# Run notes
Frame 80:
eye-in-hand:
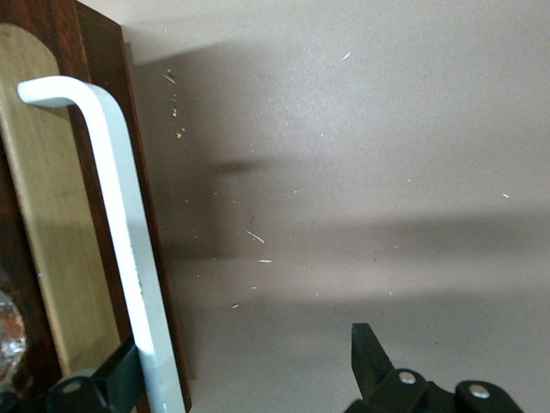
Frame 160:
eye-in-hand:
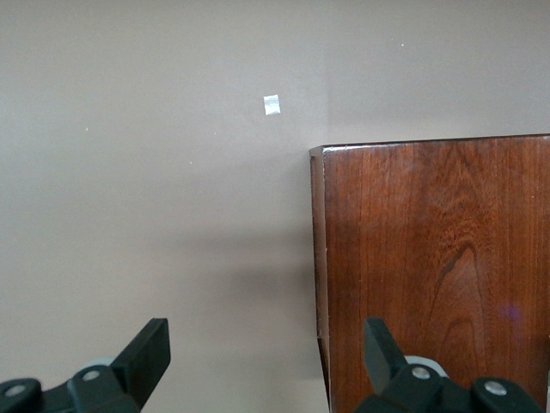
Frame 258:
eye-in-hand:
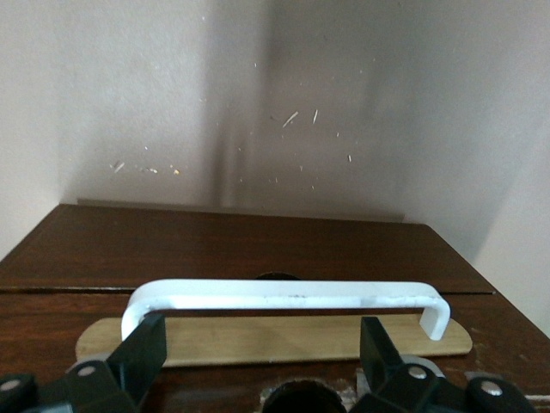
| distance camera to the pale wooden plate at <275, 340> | 0.172 m |
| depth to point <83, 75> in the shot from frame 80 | 0.184 m |
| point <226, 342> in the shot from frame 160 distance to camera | 0.614 m |
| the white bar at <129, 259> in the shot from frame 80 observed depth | 0.123 m |
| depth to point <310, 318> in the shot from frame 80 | 0.272 m |
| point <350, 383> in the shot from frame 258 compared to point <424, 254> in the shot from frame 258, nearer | point <350, 383> in the shot from frame 258 |
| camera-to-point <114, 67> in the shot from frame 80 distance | 0.253 m |
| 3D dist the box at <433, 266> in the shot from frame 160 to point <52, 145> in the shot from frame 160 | 0.618 m |
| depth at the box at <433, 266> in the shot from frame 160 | 0.368 m |
